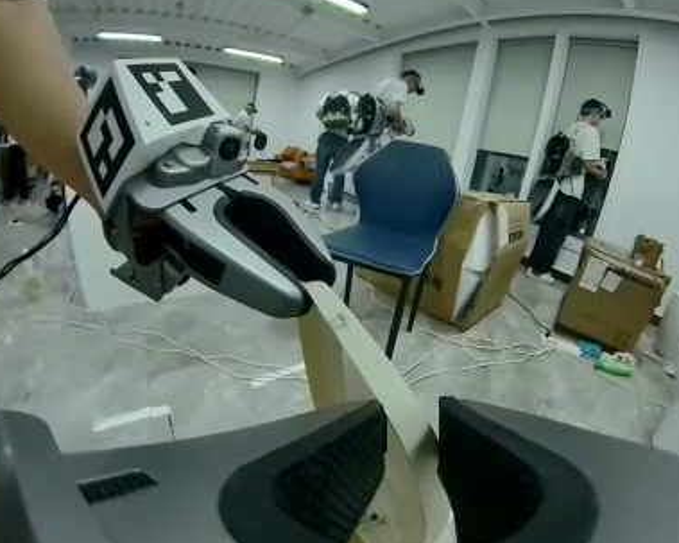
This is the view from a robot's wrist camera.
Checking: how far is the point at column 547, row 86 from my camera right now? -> Estimated at 202.3 centimeters.
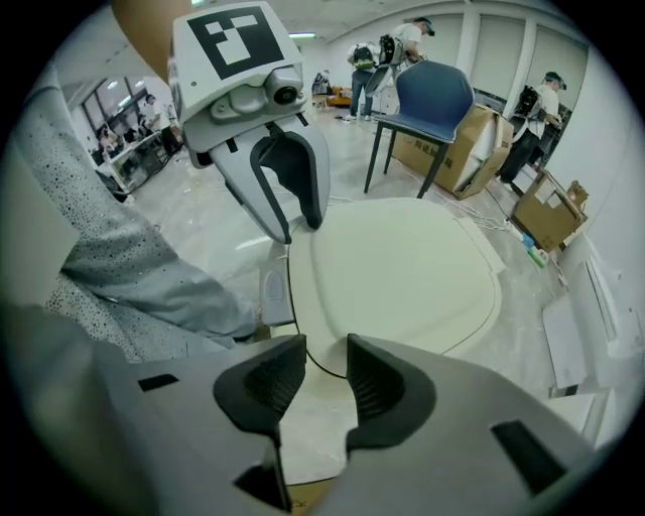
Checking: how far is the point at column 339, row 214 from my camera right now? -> Estimated at 17.9 centimeters.
